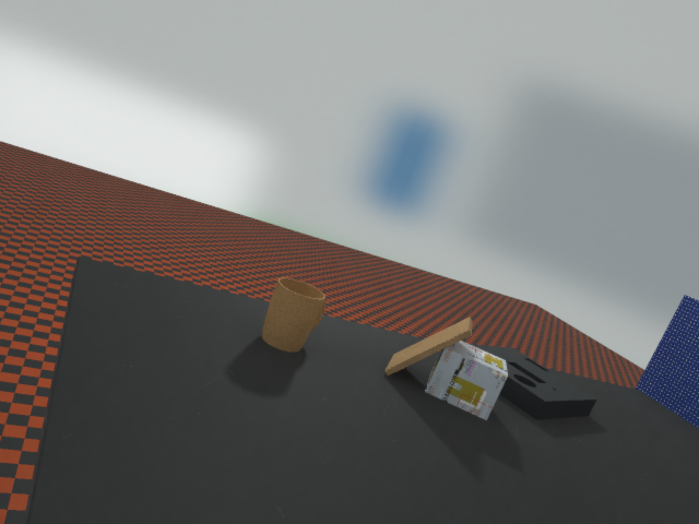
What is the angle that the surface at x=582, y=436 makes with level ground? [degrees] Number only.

0

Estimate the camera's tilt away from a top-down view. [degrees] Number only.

79

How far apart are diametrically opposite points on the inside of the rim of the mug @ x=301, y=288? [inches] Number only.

3

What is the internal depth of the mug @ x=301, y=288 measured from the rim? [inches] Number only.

3

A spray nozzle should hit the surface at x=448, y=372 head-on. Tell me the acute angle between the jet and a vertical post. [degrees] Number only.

90

